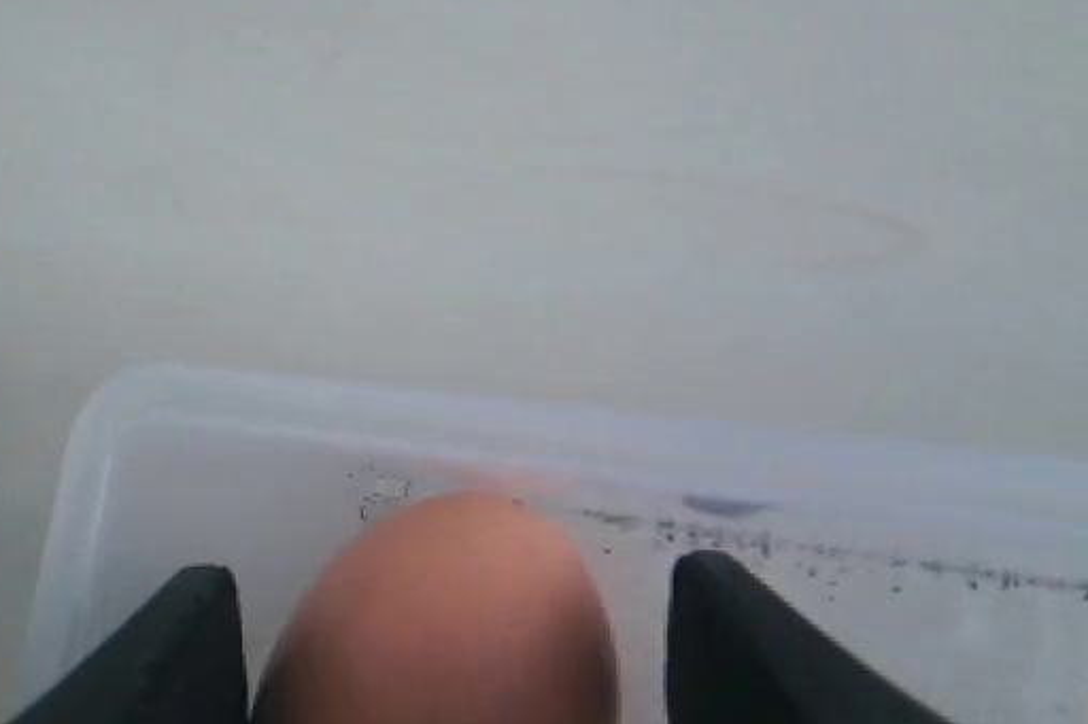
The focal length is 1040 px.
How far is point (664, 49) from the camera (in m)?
0.17
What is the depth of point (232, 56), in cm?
19.3
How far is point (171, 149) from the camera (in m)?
0.19
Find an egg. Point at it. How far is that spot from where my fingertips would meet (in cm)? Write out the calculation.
Where the fingertips would meet: pixel (454, 640), depth ≈ 12.0 cm
Egg: pixel (434, 693), depth ≈ 10.2 cm
Ahead = object depth - fingertip depth = 10.2 - 12.0 = -1.8 cm
Right of the fingertips ≈ -0.2 cm
Down from the fingertips ≈ 0.0 cm
Straight-line distance = √(ahead² + right² + down²) = √((-1.8)² + (-0.2)² + 0.0²) = 1.8 cm
